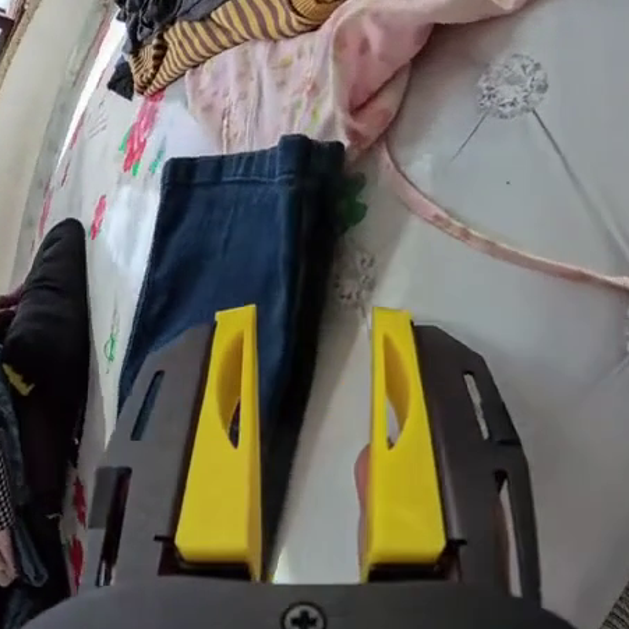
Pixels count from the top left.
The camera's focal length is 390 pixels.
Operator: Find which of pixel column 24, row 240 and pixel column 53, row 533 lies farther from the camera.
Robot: pixel column 24, row 240
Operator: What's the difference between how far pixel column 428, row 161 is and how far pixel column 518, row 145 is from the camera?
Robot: 3.2 cm
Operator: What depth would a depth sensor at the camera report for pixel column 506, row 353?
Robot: 14.6 cm
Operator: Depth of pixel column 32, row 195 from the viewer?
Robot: 146.9 cm
